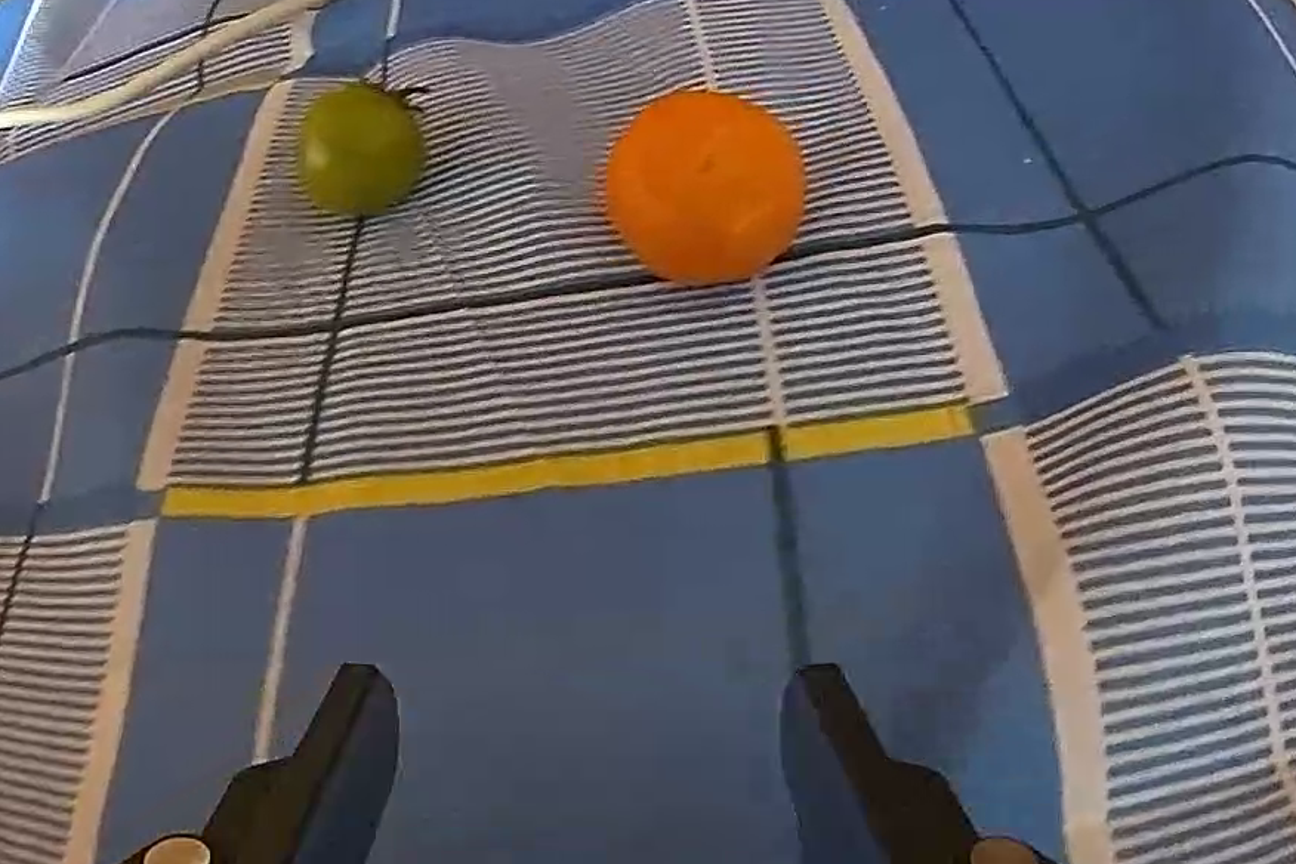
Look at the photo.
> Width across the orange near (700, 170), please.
Approximately 0.040 m.
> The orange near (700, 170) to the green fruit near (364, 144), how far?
Approximately 0.088 m.
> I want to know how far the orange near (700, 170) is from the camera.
Approximately 0.165 m.
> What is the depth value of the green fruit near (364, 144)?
Approximately 0.207 m.
